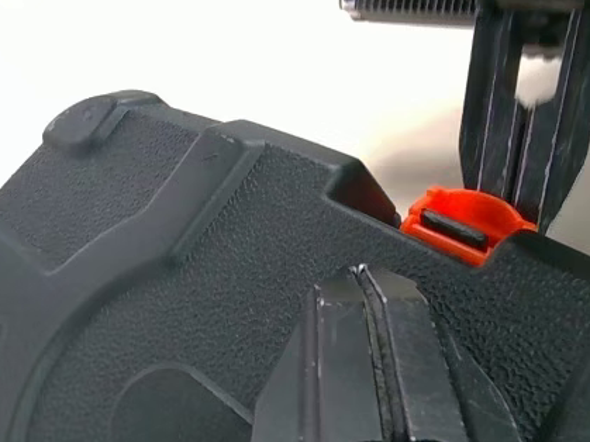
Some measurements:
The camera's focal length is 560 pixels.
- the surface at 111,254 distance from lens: 5.6 inches
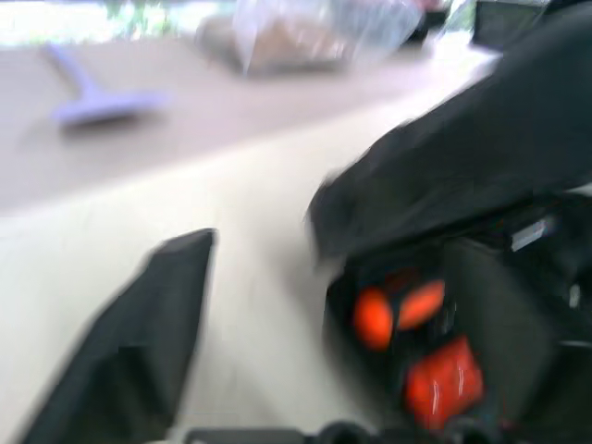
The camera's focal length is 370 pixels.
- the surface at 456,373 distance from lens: 5.2 inches
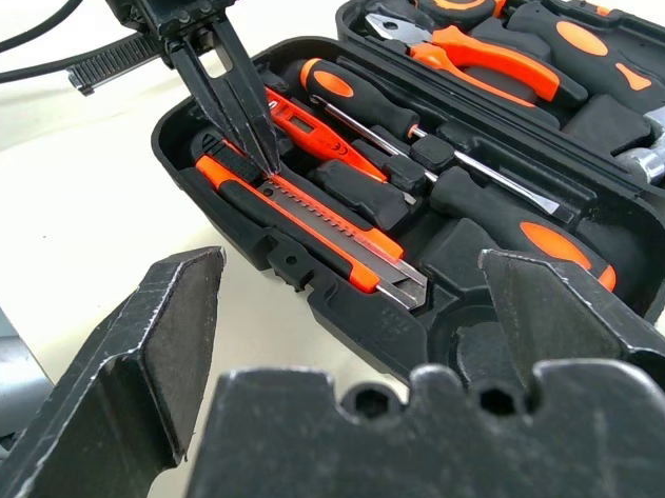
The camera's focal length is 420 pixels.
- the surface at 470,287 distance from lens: 7.0 inches
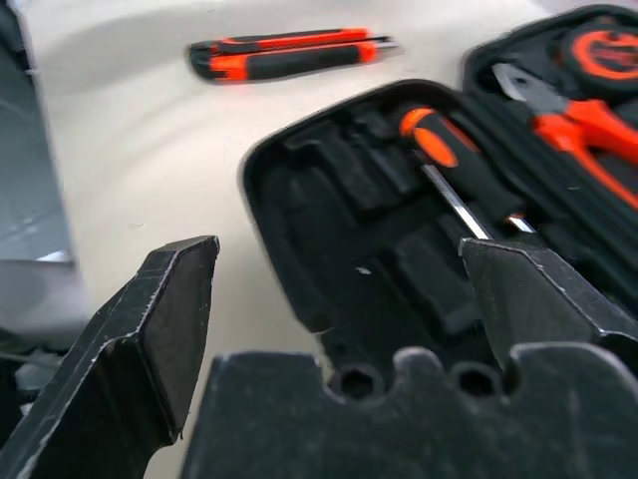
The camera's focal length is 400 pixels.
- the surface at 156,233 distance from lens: 8.9 inches
